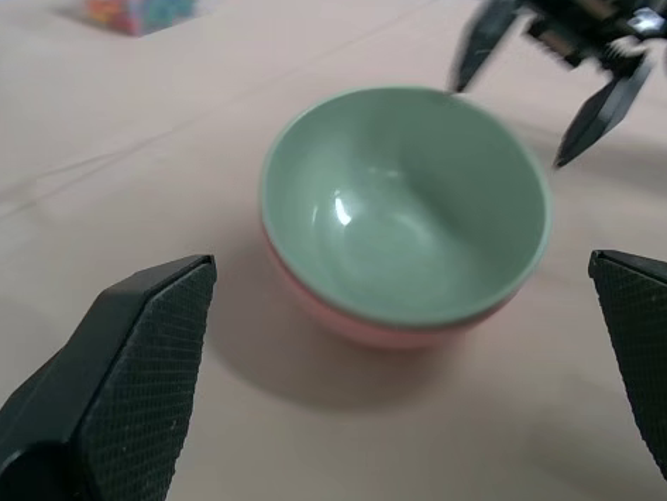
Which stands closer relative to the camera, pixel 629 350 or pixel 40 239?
pixel 629 350

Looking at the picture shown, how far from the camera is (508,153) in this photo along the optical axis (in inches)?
11.40

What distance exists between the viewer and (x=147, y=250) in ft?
1.123

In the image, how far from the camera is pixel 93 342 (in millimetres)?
70

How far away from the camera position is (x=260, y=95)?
1.660 feet

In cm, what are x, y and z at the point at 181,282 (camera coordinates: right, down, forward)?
(-2.3, 0.5, 8.6)

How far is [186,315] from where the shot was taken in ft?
0.294

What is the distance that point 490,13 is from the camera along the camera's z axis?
282mm

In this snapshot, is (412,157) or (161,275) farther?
(412,157)

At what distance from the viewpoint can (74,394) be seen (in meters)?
0.062

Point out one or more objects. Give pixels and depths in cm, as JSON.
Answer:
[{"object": "pink bowl", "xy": [387, 332], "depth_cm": 24.0}]

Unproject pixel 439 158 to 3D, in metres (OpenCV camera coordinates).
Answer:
(0.061, -0.053, 0.318)

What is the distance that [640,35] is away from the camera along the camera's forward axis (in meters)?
0.274

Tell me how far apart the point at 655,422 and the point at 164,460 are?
72 mm

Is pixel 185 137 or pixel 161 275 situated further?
pixel 185 137

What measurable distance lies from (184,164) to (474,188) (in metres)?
0.220

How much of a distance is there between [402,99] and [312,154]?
0.196 feet

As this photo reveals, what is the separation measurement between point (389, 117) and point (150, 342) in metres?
0.264
